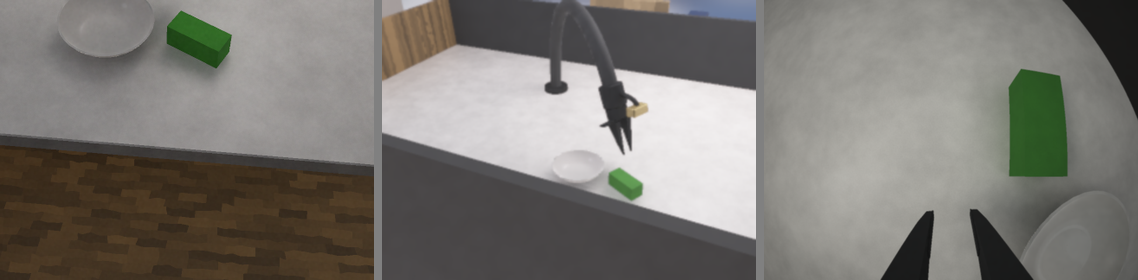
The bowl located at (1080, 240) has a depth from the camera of 6.0 inches.
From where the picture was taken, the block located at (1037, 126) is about 5.4 inches away.
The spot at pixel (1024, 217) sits 6.4 inches from the camera.
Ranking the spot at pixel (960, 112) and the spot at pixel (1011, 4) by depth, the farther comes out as the spot at pixel (1011, 4).
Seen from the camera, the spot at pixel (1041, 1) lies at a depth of 8.3 inches.
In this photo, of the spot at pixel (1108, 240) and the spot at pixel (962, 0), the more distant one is the spot at pixel (962, 0).
